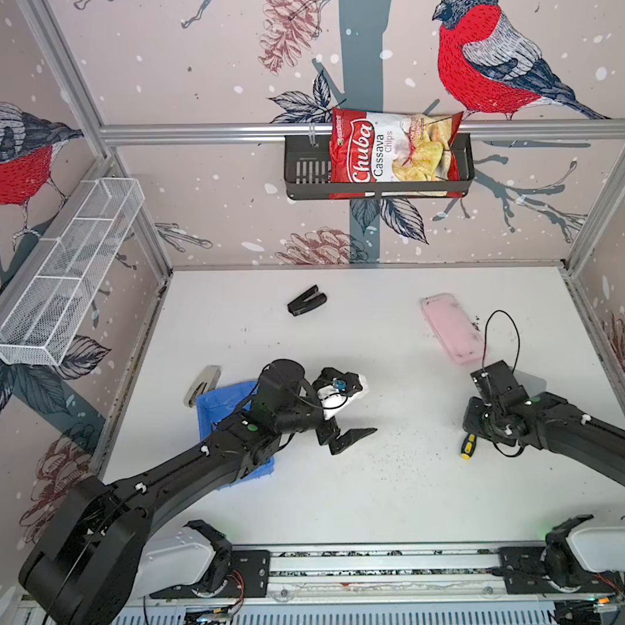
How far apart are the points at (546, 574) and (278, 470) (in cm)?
51.3
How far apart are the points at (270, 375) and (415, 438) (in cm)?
41.0
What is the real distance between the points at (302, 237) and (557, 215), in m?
0.70
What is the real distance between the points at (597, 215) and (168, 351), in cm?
115.8
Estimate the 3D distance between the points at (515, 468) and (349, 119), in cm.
78.8
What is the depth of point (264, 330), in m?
1.09
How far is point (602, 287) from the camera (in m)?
1.14
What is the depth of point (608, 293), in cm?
111.4
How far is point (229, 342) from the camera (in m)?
1.07
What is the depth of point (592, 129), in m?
0.94
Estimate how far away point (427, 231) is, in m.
1.21
